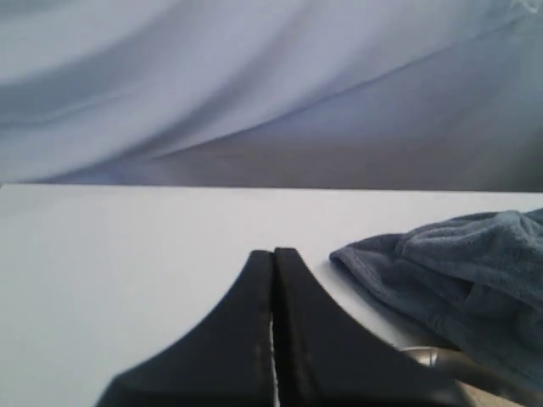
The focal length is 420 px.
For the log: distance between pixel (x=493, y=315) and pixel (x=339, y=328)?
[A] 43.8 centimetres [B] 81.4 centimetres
[A]
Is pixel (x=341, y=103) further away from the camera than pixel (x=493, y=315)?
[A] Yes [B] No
[A]
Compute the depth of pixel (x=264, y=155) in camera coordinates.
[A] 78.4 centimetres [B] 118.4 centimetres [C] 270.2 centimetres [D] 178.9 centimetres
[B]
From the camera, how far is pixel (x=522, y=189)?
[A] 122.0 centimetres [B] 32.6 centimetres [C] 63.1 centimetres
[A]
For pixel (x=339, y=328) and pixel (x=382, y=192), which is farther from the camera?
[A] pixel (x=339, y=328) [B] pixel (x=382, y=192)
[B]
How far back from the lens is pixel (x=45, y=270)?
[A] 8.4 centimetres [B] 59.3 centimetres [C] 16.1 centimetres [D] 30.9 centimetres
[B]
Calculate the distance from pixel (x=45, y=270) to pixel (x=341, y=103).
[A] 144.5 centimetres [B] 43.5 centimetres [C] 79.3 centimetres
[C]
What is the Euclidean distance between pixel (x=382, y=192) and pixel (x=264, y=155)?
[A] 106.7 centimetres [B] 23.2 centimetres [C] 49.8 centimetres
[C]
